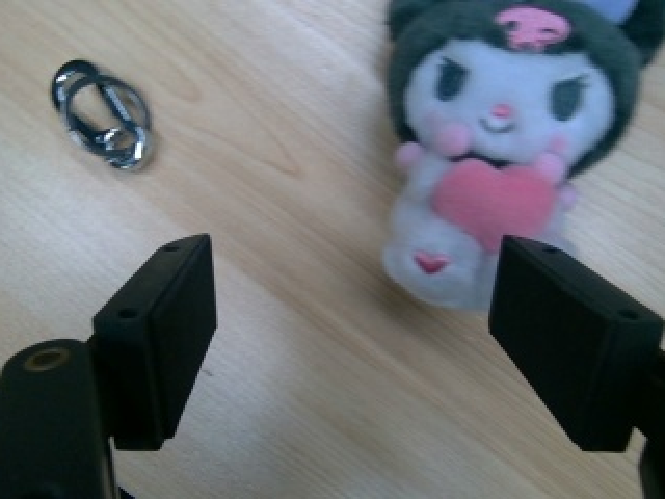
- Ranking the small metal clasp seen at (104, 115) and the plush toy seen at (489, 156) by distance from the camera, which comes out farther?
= small metal clasp
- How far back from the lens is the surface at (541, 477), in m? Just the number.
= 0.167
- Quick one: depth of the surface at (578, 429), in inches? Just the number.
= 3.0
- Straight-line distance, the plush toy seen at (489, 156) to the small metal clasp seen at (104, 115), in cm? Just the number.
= 14.0
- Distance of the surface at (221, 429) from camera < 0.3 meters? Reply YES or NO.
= YES
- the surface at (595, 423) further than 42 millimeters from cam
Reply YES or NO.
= YES
